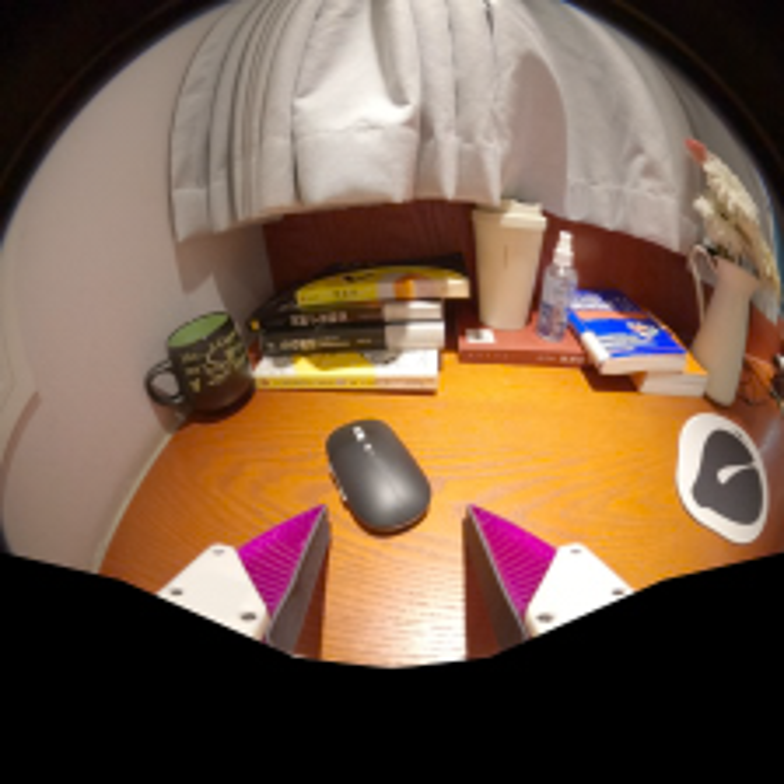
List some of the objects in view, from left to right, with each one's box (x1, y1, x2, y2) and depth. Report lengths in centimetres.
1. black mug: [144, 312, 252, 416]; 26.5 cm
2. book: [245, 298, 444, 332]; 36.0 cm
3. book: [252, 350, 441, 392]; 31.2 cm
4. book: [259, 322, 444, 357]; 32.4 cm
5. book: [294, 266, 469, 304]; 34.2 cm
6. black computer mouse: [326, 420, 430, 532]; 20.6 cm
7. book: [458, 308, 588, 368]; 34.8 cm
8. white tumbler: [472, 200, 546, 329]; 28.8 cm
9. clear spray bottle: [536, 231, 578, 343]; 29.8 cm
10. book: [567, 290, 686, 374]; 29.2 cm

